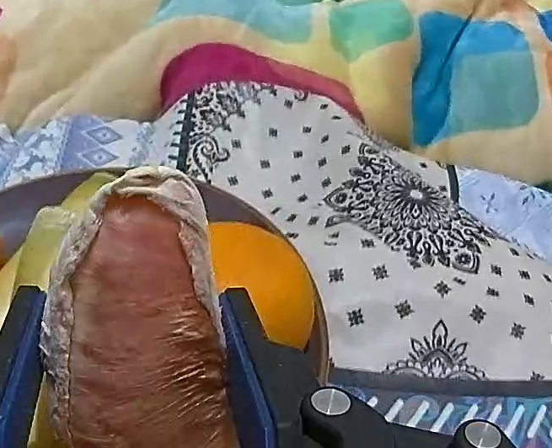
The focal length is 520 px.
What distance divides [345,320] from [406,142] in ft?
0.766

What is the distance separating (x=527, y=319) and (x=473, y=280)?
3.1cm

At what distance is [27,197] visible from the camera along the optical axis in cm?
23.3

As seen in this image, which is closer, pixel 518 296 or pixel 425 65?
pixel 518 296

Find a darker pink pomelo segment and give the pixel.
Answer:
(142, 360)

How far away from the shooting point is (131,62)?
37.5cm

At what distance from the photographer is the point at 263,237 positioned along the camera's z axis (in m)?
0.170

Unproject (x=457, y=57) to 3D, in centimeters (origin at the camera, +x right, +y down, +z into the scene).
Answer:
(16.6, -13.8, 42.4)

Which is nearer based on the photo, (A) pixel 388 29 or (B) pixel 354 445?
(B) pixel 354 445

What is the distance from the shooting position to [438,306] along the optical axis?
8.03 inches

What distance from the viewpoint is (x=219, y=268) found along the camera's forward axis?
0.514 ft

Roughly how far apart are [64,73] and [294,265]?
344mm

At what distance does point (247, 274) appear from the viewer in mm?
157

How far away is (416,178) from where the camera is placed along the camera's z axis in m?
0.277

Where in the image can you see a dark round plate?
[237, 210]

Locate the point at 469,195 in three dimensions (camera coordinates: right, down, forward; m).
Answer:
(0.142, -0.017, 0.360)

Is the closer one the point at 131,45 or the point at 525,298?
the point at 525,298

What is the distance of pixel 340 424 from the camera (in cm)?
7.8
